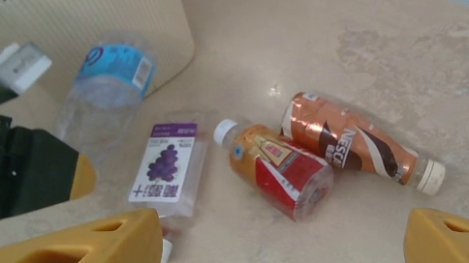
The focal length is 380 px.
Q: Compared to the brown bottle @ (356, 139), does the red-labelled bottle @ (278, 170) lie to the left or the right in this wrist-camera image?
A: left
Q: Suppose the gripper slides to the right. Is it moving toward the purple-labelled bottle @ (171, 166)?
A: no
